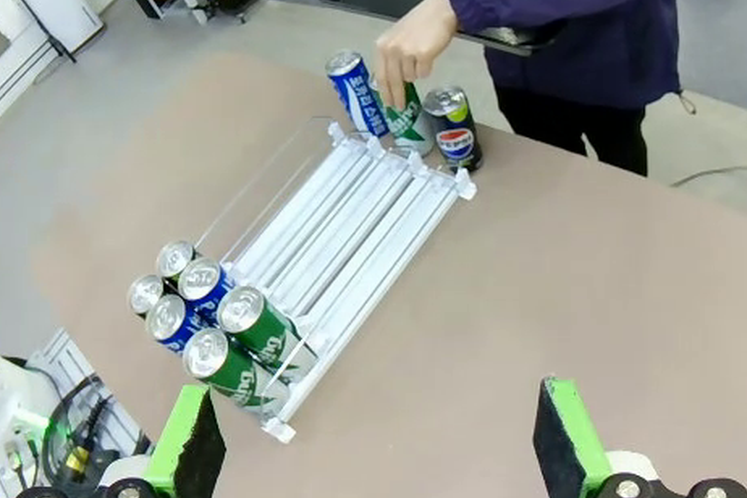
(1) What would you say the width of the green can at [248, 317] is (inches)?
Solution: approx. 1.9 in
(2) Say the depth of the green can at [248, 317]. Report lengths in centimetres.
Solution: approx. 54.8 cm
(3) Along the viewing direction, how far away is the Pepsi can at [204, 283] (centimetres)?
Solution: approx. 59.1 cm
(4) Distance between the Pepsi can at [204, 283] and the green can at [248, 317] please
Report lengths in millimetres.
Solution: approx. 77 mm
